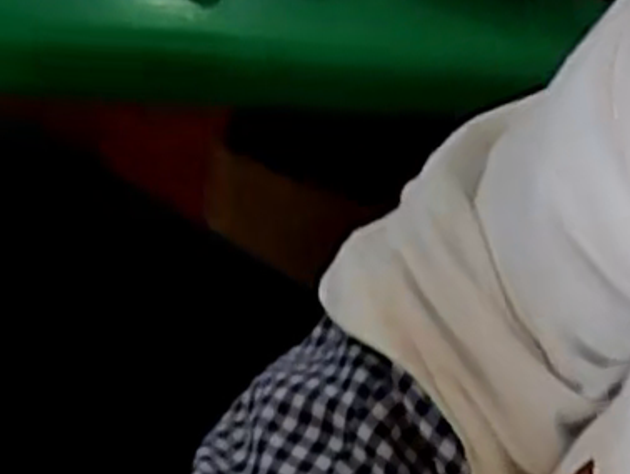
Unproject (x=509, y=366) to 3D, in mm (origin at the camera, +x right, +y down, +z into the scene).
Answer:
(50, 33, 291)

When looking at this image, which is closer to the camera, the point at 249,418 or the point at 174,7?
the point at 249,418

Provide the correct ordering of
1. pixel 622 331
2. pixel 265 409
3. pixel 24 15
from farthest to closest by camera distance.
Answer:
pixel 24 15 > pixel 265 409 > pixel 622 331

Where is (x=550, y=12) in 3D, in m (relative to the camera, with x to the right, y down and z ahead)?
(0.134, -0.128, 0.657)

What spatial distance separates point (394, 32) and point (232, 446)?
36.6cm

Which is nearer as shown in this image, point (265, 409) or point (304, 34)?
point (265, 409)

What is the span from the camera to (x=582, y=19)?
2.158 feet

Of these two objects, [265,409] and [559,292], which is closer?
[559,292]

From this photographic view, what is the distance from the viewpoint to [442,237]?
31.1cm

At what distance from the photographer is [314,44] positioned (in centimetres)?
62.9

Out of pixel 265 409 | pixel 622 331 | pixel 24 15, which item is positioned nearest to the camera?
pixel 622 331

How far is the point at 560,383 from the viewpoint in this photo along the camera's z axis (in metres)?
0.284

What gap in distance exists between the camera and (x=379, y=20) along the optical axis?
2.134 ft

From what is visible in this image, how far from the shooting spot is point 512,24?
661 millimetres

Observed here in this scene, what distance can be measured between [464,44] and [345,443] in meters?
0.382

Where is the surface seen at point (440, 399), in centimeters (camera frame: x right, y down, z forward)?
(3.3, 4.4, 30.0)

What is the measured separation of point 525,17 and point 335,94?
120mm

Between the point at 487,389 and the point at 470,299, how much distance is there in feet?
0.079

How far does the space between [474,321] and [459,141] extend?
0.086 meters

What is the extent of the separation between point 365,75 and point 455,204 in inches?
12.48

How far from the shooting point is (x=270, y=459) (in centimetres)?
32.0

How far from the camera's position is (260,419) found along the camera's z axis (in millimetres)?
334

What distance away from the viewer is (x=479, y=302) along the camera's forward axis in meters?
0.296
